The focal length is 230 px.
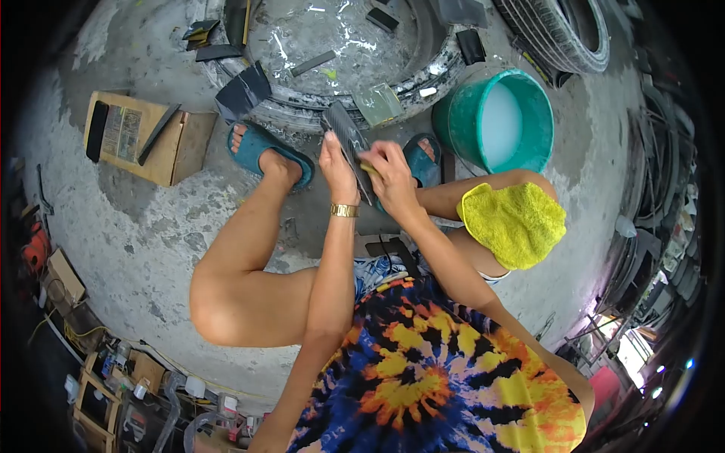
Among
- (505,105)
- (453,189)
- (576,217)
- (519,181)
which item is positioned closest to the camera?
(519,181)

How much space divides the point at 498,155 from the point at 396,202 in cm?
44.6

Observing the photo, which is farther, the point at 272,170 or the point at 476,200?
the point at 272,170

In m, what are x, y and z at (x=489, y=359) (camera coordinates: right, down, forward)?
(0.142, 0.152, 0.197)

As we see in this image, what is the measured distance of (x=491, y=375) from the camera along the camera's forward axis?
0.18 metres

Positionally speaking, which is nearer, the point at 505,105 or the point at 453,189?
the point at 453,189

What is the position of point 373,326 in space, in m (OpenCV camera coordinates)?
(0.018, 0.150, 0.315)

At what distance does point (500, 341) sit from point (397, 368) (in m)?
0.14

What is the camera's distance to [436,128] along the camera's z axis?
60.1 centimetres

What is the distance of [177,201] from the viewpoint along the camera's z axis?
56.3 cm

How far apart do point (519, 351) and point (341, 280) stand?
28.2 centimetres

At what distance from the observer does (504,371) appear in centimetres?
17.6

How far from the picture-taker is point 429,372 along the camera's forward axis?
0.631ft

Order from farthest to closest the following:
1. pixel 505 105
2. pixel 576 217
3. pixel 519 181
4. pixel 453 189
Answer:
1. pixel 576 217
2. pixel 505 105
3. pixel 453 189
4. pixel 519 181

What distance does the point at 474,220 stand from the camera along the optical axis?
348 millimetres

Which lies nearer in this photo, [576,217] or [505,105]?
[505,105]

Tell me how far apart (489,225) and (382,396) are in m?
0.29

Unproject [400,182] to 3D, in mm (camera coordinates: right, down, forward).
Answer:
(60, -63, 349)

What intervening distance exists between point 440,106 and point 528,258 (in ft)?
1.45

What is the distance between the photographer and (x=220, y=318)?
22.8 centimetres

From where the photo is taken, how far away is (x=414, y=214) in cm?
37.7

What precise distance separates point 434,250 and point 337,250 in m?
0.16

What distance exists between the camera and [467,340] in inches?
9.01
